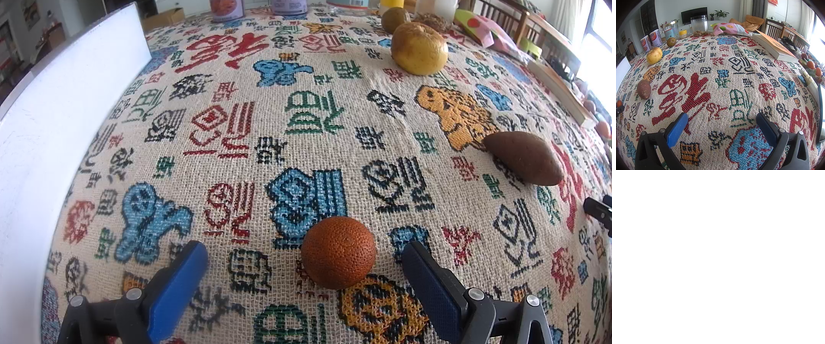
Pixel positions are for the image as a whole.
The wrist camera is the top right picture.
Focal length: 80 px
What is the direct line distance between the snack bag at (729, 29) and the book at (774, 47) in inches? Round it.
9
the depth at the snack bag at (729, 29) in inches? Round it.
12
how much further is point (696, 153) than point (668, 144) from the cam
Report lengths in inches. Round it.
1
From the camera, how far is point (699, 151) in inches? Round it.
3
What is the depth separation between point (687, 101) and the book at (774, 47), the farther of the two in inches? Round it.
3
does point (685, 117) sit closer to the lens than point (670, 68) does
Yes.
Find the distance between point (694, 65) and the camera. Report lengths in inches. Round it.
7
